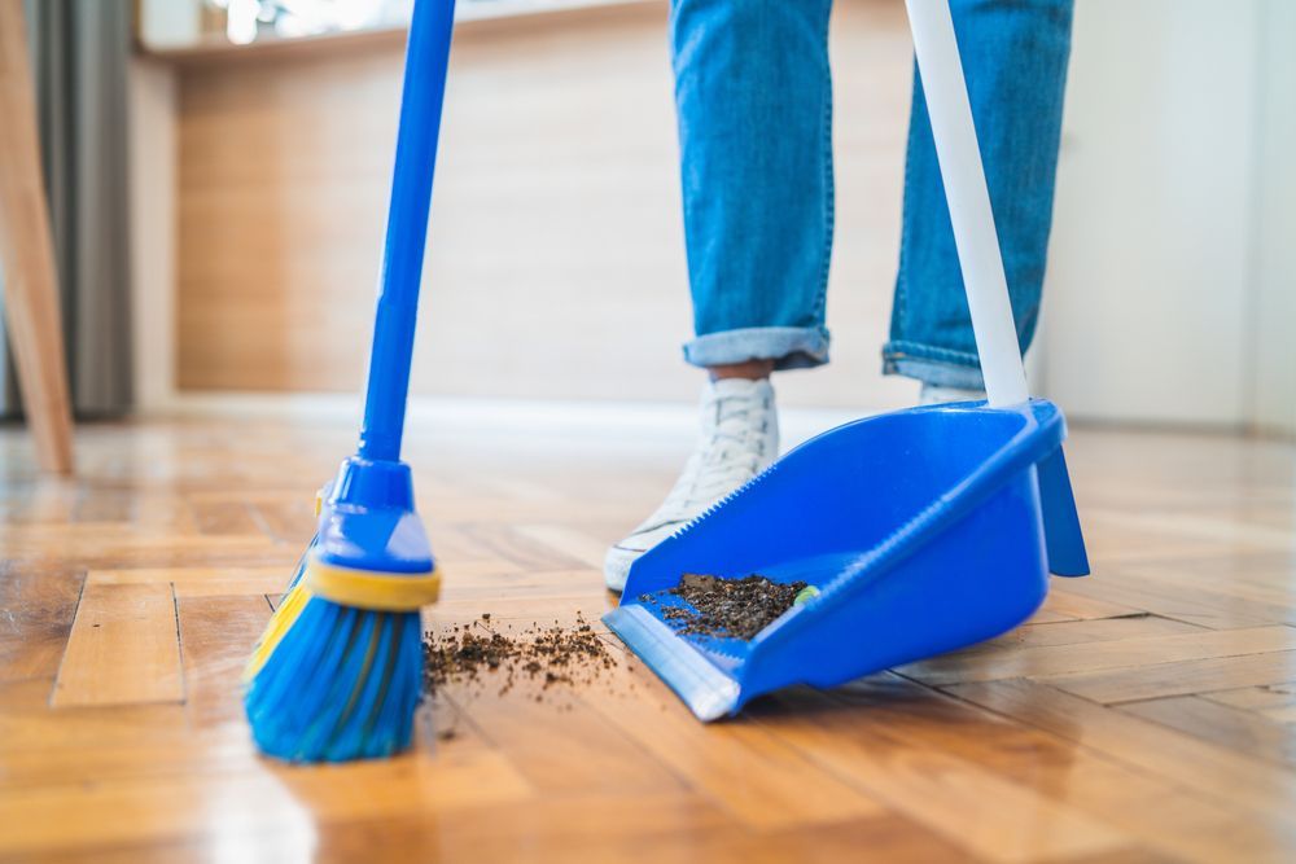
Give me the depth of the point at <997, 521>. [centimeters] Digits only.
118.8

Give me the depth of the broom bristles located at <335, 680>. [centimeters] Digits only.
111.2

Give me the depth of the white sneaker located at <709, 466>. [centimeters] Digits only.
172.2

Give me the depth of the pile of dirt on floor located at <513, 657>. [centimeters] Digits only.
134.1

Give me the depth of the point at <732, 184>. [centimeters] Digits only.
171.4

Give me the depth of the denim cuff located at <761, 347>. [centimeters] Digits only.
170.6

